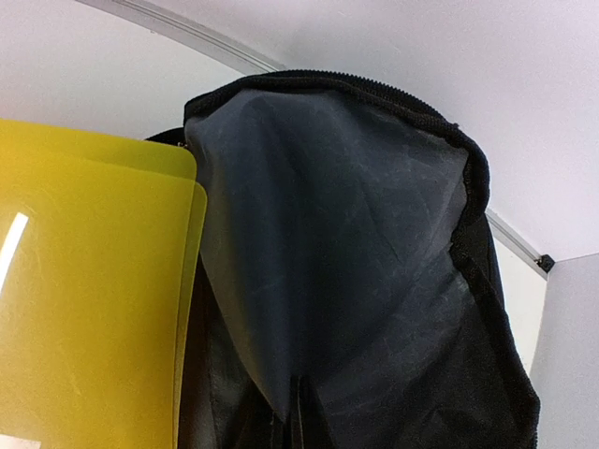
closer one (the spot at pixel (510, 272), the spot at pixel (123, 112)): the spot at pixel (123, 112)
distance camera to the spot at pixel (51, 97): 9.4 in
the spot at pixel (101, 89) camera range: 10.2 in
direct distance the spot at pixel (123, 112)–the spot at pixel (51, 97): 3.4 in
the spot at pixel (510, 272) ↔ the spot at pixel (91, 87) distance: 21.5 in
